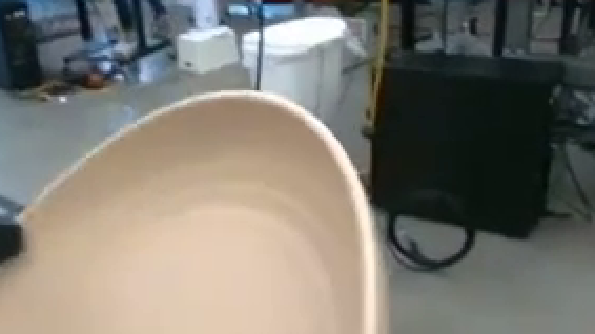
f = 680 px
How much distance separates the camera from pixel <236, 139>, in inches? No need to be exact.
8 inches
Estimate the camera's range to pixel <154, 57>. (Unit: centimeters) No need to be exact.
514 centimeters
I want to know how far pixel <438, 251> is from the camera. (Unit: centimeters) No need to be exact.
236 centimeters
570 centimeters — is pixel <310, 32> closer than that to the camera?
yep
